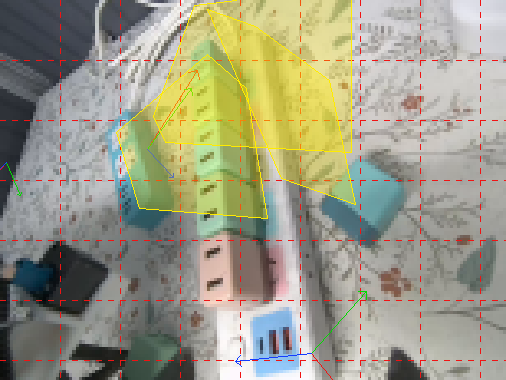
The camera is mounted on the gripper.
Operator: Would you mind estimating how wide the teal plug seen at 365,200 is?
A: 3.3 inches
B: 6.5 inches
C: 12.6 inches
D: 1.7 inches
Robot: D
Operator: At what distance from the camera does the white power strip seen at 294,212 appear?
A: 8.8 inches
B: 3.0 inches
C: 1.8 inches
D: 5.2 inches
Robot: A
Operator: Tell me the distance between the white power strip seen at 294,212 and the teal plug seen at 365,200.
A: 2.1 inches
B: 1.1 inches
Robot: A
